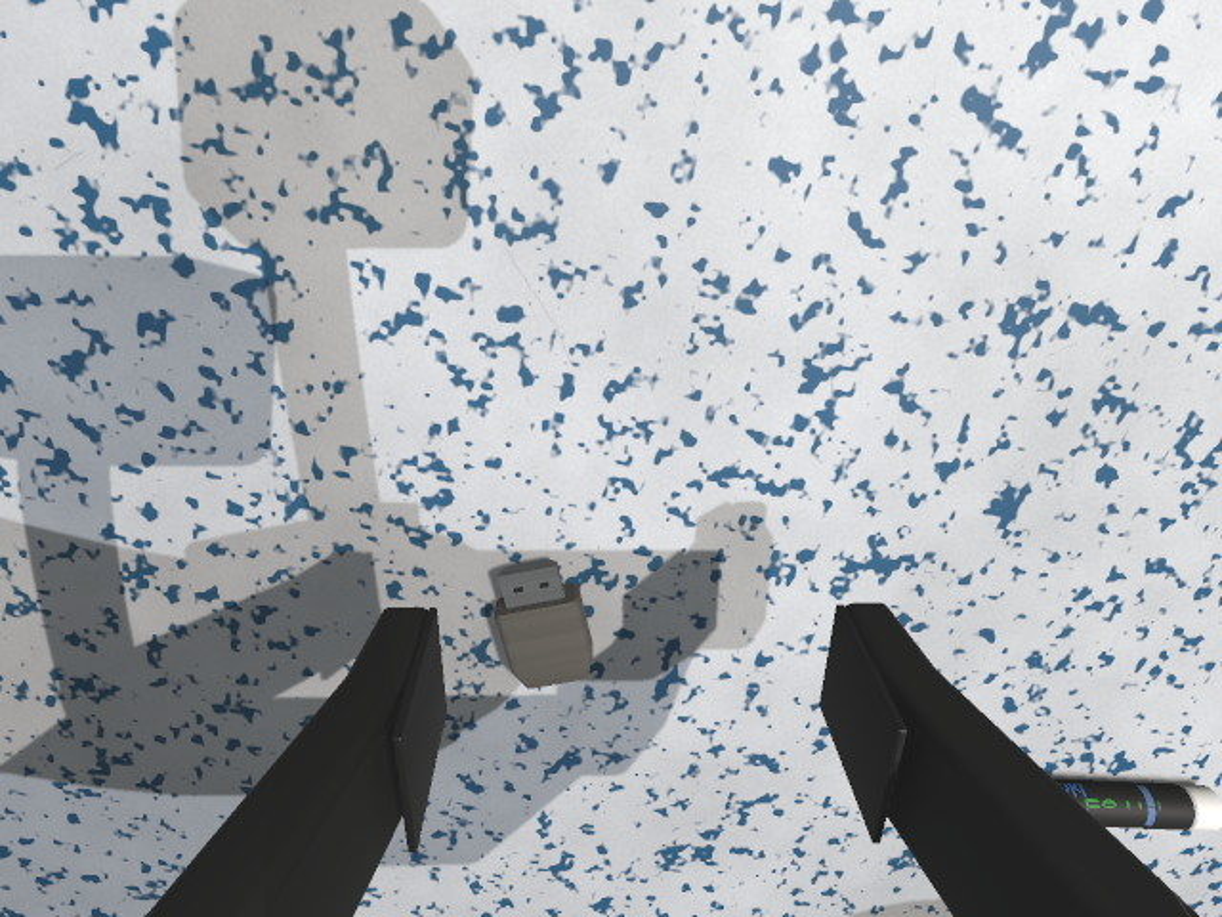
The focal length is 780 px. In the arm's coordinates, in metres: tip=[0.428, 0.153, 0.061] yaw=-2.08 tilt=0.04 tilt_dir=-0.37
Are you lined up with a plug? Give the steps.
Plug: at (543, 625)
Where the gripper would land: (623, 527)
Offset right in the image ~ -0.019 m
Offset up in the image ~ -0.022 m
Image right, in the arm's axes = (cos(yaw), sin(yaw)) = (cos(-2.08), sin(-2.08)) = (-0.487, -0.873)
Image up, in the arm's axes = (-sin(yaw), cos(yaw)) = (0.873, -0.487)
Move = offset right * image right + offset up * image up = -0.019 * (-0.487, -0.873) + (-0.022) * (0.873, -0.487) = (-0.010, 0.027) m
Target = tip + move = (0.428, 0.153) + (-0.010, 0.027) = (0.418, 0.180) m
Distance to move = sqrt((-0.010)**2 + 0.027**2) = 0.029 m
Lined up (within 0.02 m)? 0.029 >= 0.02, so no
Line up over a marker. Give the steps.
Marker: at (1148, 805)
Where the gripper would land: (623, 527)
Offset right in the image ~ 0.144 m
Offset up in the image ~ -0.080 m
Image right, in the arm's axes = (cos(yaw), sin(yaw)) = (cos(-2.08), sin(-2.08)) = (-0.487, -0.873)
Image up, in the arm's axes = (-sin(yaw), cos(yaw)) = (0.873, -0.487)
Move = offset right * image right + offset up * image up = 0.144 * (-0.487, -0.873) + (-0.080) * (0.873, -0.487) = (-0.140, -0.087) m
Target = tip + move = (0.428, 0.153) + (-0.140, -0.087) = (0.288, 0.066) m
Distance to move = sqrt((-0.140)**2 + (-0.087)**2) = 0.165 m
Lined up before moving (within 0.02 m)? 0.165 >= 0.02, so no
